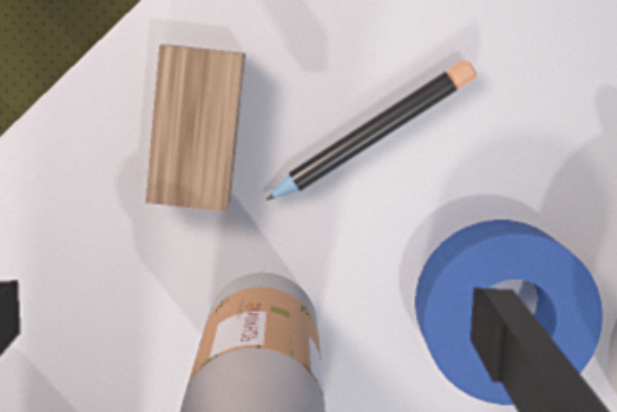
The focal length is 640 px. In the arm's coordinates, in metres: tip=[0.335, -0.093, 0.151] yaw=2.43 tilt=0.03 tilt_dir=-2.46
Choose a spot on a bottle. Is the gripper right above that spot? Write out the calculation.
Bottle: pixel (256, 389)
Spot straight below the gripper: (264, 199)
Gap right in the picture ≈ 0.001 m
Gap up in the picture ≈ -0.032 m
Picture right, in the arm's axes = (cos(yaw), sin(yaw)) = (cos(2.43), sin(2.43)) = (-0.757, 0.653)
Picture up, in the arm's axes = (-sin(yaw), cos(yaw)) = (-0.653, -0.757)
Move = gap right × picture right + gap up × picture up = 0.001 × (-0.757, 0.653) + (-0.032) × (-0.653, -0.757) = (0.020, 0.025) m
Goal = tip + move = (0.335, -0.093) + (0.020, 0.025) = (0.355, -0.068) m
Distance to move = √(0.020² + 0.025²) = 0.032 m
Lined up (within 0.02 m)? 0.032 ≥ 0.02, so no
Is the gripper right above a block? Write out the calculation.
Block: pixel (194, 128)
Spot straight below the gripper: (264, 199)
Gap right in the picture ≈ -0.025 m
Gap up in the picture ≈ 0.030 m
Picture right, in the arm's axes = (cos(yaw), sin(yaw)) = (cos(2.43), sin(2.43)) = (-0.757, 0.653)
Picture up, in the arm's axes = (-sin(yaw), cos(yaw)) = (-0.653, -0.757)
Move = gap right × picture right + gap up × picture up = -0.025 × (-0.757, 0.653) + 0.030 × (-0.653, -0.757) = (-0.001, -0.039) m
Goal = tip + move = (0.335, -0.093) + (-0.001, -0.039) = (0.334, -0.132) m
Distance to move = √((-0.001)² + (-0.039)²) = 0.039 m
Lined up (within 0.02 m)? 0.039 ≥ 0.02, so no
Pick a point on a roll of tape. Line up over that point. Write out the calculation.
Roll of tape: pixel (487, 265)
Spot straight below the gripper: (264, 199)
Gap right in the picture ≈ 0.082 m
Gap up in the picture ≈ -0.018 m
Picture right, in the arm's axes = (cos(yaw), sin(yaw)) = (cos(2.43), sin(2.43)) = (-0.757, 0.653)
Picture up, in the arm's axes = (-sin(yaw), cos(yaw)) = (-0.653, -0.757)
Move = gap right × picture right + gap up × picture up = 0.082 × (-0.757, 0.653) + (-0.018) × (-0.653, -0.757) = (-0.050, 0.067) m
Goal = tip + move = (0.335, -0.093) + (-0.050, 0.067) = (0.285, -0.026) m
Distance to move = √((-0.050)² + 0.067²) = 0.084 m
Lined up before the move (within 0.02 m)? 0.084 ≥ 0.02, so no
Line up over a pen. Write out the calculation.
Pen: pixel (377, 128)
Spot straight below the gripper: (264, 199)
Gap right in the picture ≈ 0.041 m
Gap up in the picture ≈ 0.030 m
Picture right, in the arm's axes = (cos(yaw), sin(yaw)) = (cos(2.43), sin(2.43)) = (-0.757, 0.653)
Picture up, in the arm's axes = (-sin(yaw), cos(yaw)) = (-0.653, -0.757)
Move = gap right × picture right + gap up × picture up = 0.041 × (-0.757, 0.653) + 0.030 × (-0.653, -0.757) = (-0.051, 0.004) m
Goal = tip + move = (0.335, -0.093) + (-0.051, 0.004) = (0.284, -0.089) m
Distance to move = √((-0.051)² + 0.004²) = 0.051 m
Lined up before the move (within 0.02 m)? 0.051 ≥ 0.02, so no
